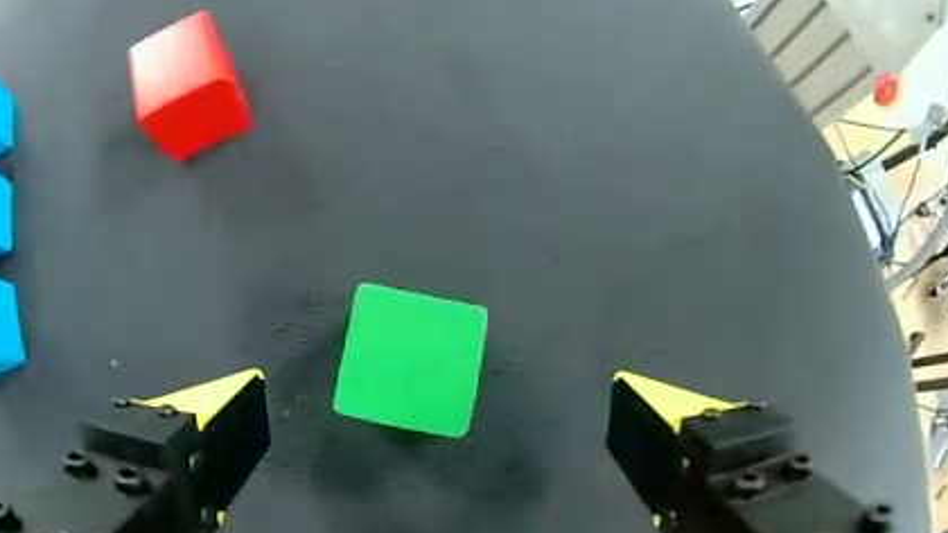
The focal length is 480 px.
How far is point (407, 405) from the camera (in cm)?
9.6
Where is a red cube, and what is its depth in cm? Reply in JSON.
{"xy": [192, 105], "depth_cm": 12.3}
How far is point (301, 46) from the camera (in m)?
0.159
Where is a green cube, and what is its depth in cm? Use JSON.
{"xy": [411, 344], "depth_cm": 10.0}
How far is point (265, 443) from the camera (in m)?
0.101
